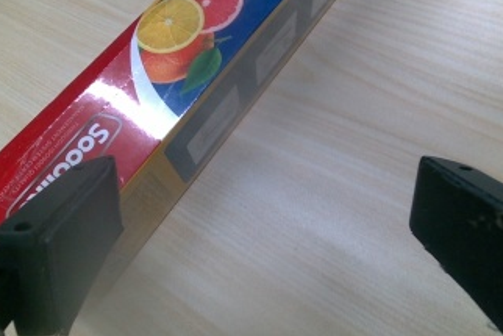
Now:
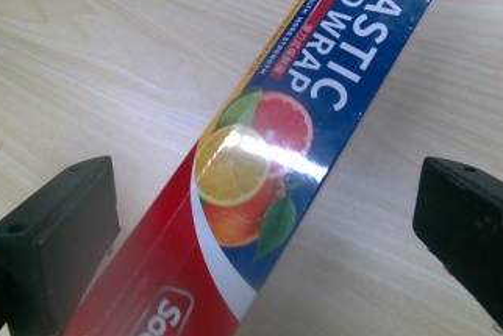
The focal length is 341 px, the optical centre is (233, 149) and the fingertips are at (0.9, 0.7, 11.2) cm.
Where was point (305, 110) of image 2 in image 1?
out of view
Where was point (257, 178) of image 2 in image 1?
[190, 33]
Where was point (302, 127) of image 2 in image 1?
out of view
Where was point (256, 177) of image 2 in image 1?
[190, 32]
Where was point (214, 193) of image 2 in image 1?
[152, 43]
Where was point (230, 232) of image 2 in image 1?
[161, 72]
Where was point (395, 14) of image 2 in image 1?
out of view
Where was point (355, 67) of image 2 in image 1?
out of view
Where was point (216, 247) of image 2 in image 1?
[147, 83]
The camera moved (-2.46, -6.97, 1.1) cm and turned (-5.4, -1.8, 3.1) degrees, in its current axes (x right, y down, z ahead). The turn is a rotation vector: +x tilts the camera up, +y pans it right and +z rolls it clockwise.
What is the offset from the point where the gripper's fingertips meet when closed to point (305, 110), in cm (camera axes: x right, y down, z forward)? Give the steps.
In image 1: out of view, so can't triangulate
Depth by eye ≈ 12.9 cm
Right of the camera = (x - centre x) * depth / focal length = (305 - 233) * 12.9 / 341 = 2.7 cm
Down from the camera = (y - centre y) * depth / focal length = (110 - 149) * 12.9 / 341 = -1.5 cm
Offset = (right, down, depth) - fingertips = (2.7, -1.5, 12.9) - (0.9, 0.7, 11.2) = (1.8, -2.2, 1.7) cm
Between the fingers? no
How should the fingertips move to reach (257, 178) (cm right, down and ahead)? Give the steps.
In image 1: (190, 33)
Lens distortion: small
With the camera's turn undone = (190, 33) rotated by (5.4, 1.8, -3.1) degrees = (192, -1)
Parallax in y = -1 - 178 = -179 px
Pixels from centre = -1 - 149 = -150 px
Depth = (focal length * move down - pixels from centre * move ahead) / parallax = (341 * (-6.97) - (-150) * 1.1) / (-179) = (-2376.77 - (-165)) / (-179) = -2211.77 / (-179) = 12.4 cm
Right of the camera = (x - centre x) * depth / focal length = (257 - 233) * 12.4 / 341 = 0.9 cm
Down from the camera = (y - centre y) * depth / focal length = (178 - 149) * 12.4 / 341 = 1.1 cm
Offset = (right, down, depth) - fingertips = (0.9, 1.1, 12.4) - (0.9, 0.7, 11.2) = (0.0, 0.4, 1.2) cm
Between the fingers? maybe
